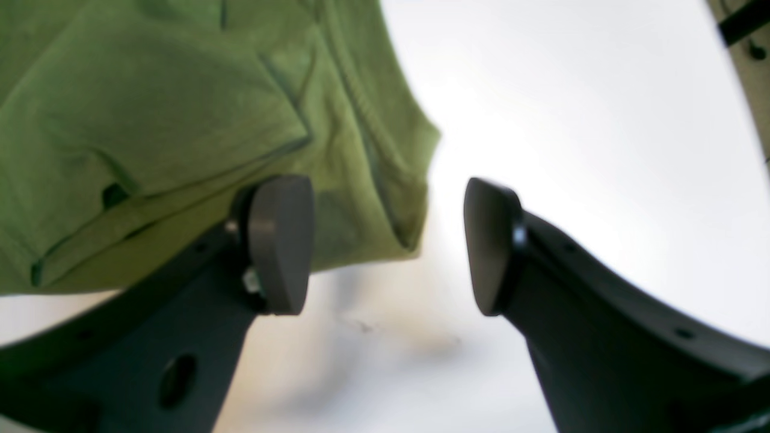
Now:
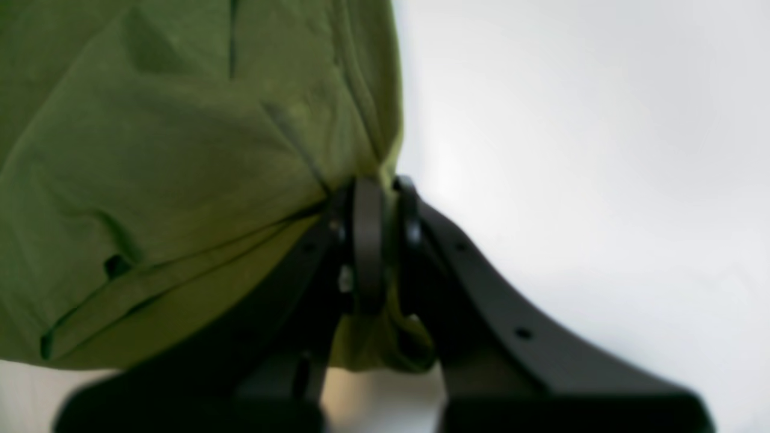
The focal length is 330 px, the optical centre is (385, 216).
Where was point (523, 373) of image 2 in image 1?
on the gripper
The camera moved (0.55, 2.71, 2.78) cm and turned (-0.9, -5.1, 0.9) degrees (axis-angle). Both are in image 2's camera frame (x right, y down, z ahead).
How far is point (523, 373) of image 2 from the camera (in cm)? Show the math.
Match in image 1: it moves with the camera, so can't triangulate
Estimated depth ≈ 5.1 cm
